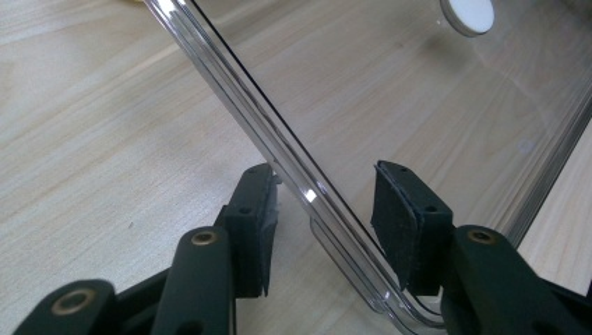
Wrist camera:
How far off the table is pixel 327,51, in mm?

Pixel 327,51 is 0 mm above the table.

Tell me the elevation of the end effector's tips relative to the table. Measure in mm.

The fingertips are 23 mm off the table.

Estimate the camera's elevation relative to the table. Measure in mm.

The camera is 125 mm above the table.

